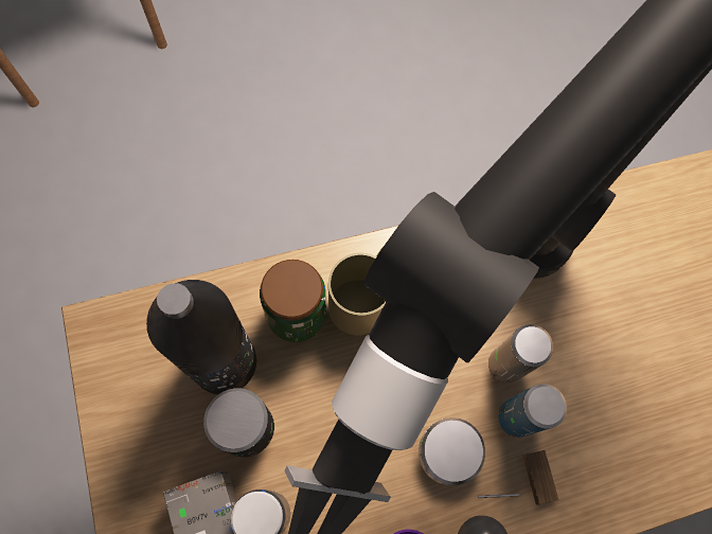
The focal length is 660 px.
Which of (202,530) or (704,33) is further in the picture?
(202,530)

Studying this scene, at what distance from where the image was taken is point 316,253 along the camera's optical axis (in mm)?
971

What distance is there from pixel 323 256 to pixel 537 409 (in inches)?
14.77

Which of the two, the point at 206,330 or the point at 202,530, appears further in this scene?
the point at 202,530

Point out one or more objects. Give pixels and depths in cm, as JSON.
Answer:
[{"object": "mug", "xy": [353, 295], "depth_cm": 94.9}, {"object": "jar", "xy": [294, 300], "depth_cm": 81.6}, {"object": "can", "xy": [520, 354], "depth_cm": 79.6}]

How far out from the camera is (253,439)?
0.777 meters

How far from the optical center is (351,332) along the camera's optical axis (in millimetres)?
920

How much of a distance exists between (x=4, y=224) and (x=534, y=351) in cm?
146.3

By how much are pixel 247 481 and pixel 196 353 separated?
0.890 ft

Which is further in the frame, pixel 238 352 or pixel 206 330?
pixel 238 352

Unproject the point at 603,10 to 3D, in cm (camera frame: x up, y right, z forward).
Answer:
(80.7, 77.7, 203.7)

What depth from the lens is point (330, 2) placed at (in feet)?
6.561

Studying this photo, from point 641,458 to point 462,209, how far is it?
23.44 inches

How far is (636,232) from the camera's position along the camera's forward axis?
39.46 inches

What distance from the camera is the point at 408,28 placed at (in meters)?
1.982

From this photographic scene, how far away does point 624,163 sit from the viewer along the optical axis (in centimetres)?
72.4

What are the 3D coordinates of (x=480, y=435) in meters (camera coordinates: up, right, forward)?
(-0.222, 0.164, 0.863)

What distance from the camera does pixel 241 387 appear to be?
894mm
